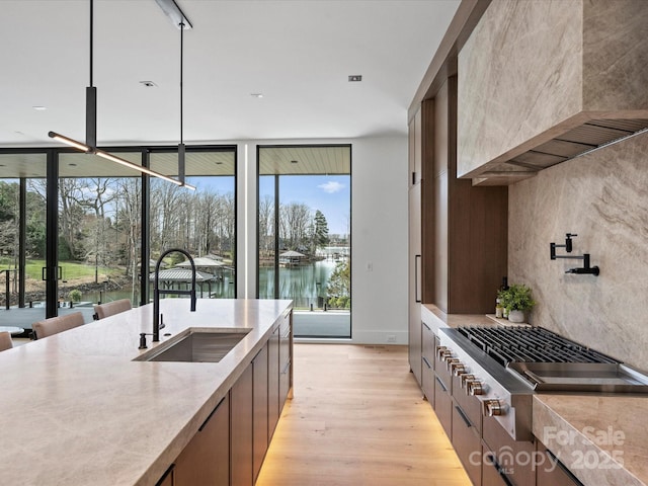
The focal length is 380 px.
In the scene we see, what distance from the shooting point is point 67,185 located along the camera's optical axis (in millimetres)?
5504

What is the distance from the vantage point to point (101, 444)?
91 centimetres

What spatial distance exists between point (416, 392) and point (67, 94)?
4325 mm

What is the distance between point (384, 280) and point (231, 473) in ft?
13.0

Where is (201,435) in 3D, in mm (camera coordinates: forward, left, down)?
(1199, 382, 604)

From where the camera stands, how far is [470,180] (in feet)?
9.42

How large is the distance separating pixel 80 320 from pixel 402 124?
3.87 meters

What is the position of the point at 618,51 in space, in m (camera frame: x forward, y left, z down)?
(1.18, -0.91, -0.59)

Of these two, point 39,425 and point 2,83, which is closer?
point 39,425

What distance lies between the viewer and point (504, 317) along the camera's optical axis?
2.63m

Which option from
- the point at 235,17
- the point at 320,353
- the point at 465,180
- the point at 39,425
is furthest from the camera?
the point at 320,353

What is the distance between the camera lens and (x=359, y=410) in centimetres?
315

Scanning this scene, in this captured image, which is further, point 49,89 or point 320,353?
point 320,353

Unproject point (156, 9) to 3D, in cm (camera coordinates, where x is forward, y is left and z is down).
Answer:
(233, 102, -142)

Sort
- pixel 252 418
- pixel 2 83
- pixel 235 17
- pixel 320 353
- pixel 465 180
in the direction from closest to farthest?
1. pixel 252 418
2. pixel 235 17
3. pixel 465 180
4. pixel 2 83
5. pixel 320 353

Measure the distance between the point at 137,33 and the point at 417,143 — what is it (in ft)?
8.11

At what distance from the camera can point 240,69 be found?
10.3 feet

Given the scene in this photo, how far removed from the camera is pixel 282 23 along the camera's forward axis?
248 cm

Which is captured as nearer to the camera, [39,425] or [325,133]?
[39,425]

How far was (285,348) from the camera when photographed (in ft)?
9.73

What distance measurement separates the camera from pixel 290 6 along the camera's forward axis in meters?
2.31

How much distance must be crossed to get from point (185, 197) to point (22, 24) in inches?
121

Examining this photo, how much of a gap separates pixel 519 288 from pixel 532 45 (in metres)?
1.52
